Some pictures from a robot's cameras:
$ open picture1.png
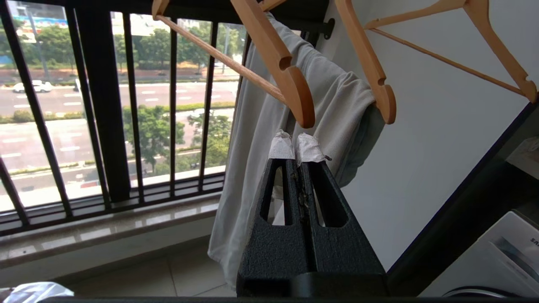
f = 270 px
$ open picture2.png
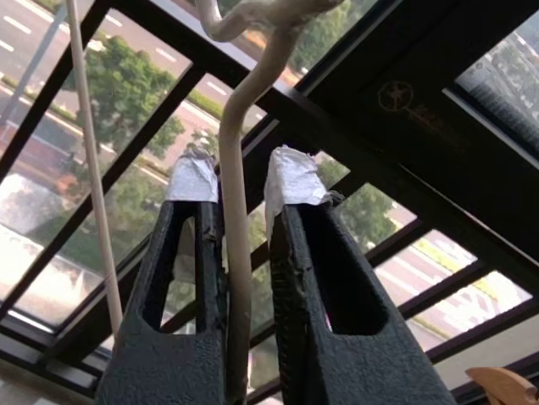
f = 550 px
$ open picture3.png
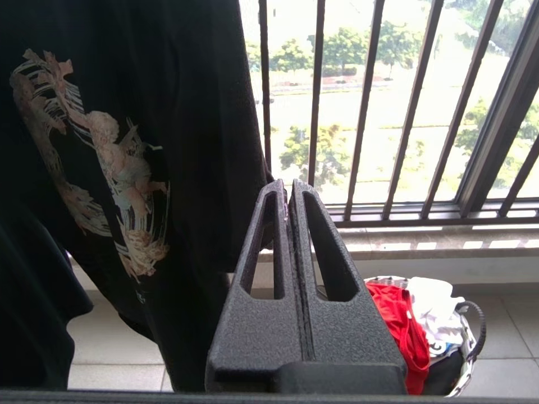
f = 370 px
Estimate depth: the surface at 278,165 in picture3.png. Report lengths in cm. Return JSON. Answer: {"answer_cm": 119.1}
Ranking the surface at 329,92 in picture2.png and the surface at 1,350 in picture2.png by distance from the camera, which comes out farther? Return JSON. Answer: {"answer": "surface at 1,350 in picture2.png"}
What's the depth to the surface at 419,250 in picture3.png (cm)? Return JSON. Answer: {"answer_cm": 122.4}
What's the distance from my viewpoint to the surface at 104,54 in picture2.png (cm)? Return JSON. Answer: {"answer_cm": 65.7}
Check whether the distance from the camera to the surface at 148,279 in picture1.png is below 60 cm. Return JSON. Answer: {"answer": false}
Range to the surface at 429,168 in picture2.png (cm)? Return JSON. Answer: {"answer_cm": 72.3}
